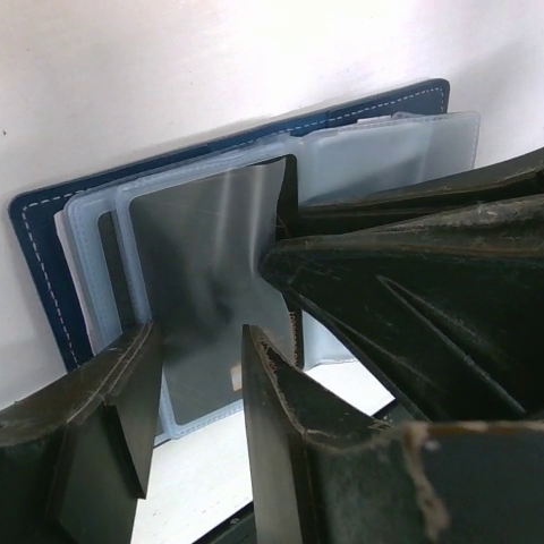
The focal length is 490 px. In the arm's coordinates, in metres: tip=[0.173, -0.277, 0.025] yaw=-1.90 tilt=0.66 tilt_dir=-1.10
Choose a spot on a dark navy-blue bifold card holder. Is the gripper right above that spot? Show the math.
Dark navy-blue bifold card holder: pixel (418, 99)
Spot straight below the gripper: (184, 317)
Offset right in the image ≈ 0.098 m
Offset up in the image ≈ 0.063 m
Image right, in the arm's axes = (cos(yaw), sin(yaw)) = (cos(-1.90), sin(-1.90)) = (-0.323, -0.946)
Image up, in the arm's axes = (-sin(yaw), cos(yaw)) = (0.946, -0.323)
Move = offset right * image right + offset up * image up = 0.098 * (-0.323, -0.946) + 0.063 * (0.946, -0.323) = (0.028, -0.113) m
Target = tip + move = (0.173, -0.277) + (0.028, -0.113) = (0.201, -0.390) m
Length of the move = sqrt(0.028^2 + (-0.113)^2) = 0.116 m
Lined up (within 0.02 m)? 0.116 >= 0.02, so no
